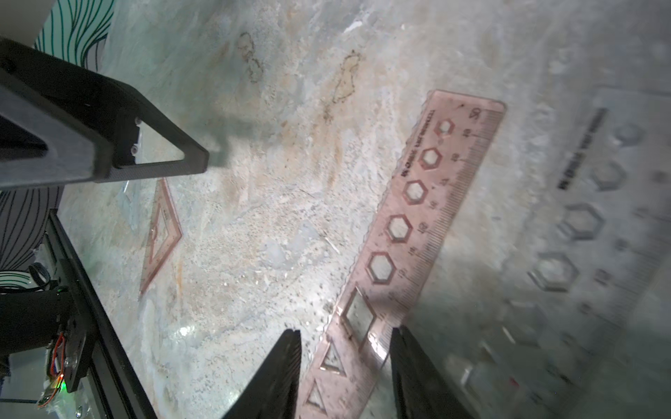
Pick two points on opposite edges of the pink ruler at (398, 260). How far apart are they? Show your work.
Physical size ≈ 3.1 cm
Edges: (363, 245), (428, 274)
Size in the image = sqrt((428 - 363)^2 + (274 - 245)^2) = 71 px
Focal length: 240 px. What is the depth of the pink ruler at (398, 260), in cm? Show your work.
Distance from the camera = focal length * physical size / size in the image = 240 * 3.1 / 71 = 10.5 cm
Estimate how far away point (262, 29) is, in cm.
17.1
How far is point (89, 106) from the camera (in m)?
0.157
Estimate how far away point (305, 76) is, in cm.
14.5
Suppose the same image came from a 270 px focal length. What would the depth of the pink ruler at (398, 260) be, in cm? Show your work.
Distance from the camera = focal length * physical size / size in the image = 270 * 3.1 / 71 = 11.8 cm
